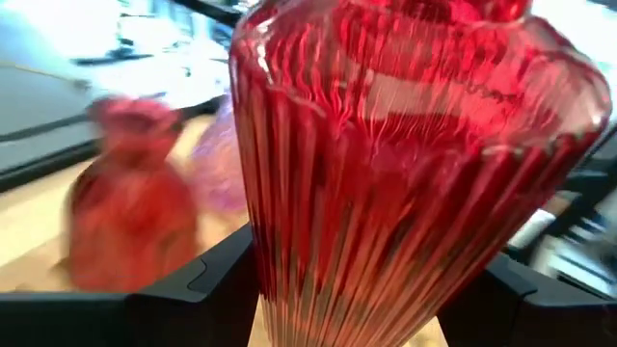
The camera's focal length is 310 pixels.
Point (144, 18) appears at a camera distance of 115.1 in.
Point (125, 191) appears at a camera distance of 5.3 in.
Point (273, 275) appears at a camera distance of 3.0 in.
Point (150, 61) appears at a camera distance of 108.5 in.
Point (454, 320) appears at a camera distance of 3.0 in.
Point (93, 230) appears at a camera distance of 5.5 in.
